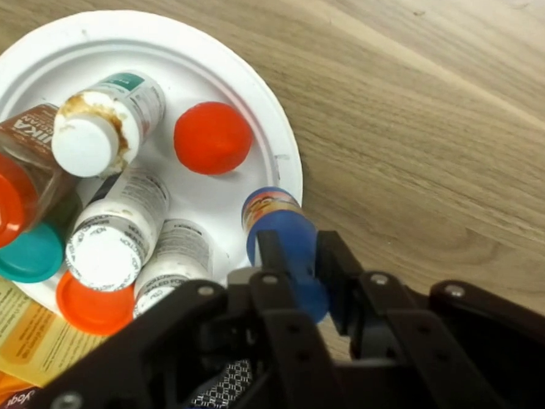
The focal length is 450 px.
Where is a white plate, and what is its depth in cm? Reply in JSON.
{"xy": [98, 43], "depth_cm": 25.6}
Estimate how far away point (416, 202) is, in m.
0.301
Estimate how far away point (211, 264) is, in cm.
28.0
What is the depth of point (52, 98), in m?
0.278
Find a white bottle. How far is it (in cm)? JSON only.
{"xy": [106, 121], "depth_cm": 20.0}
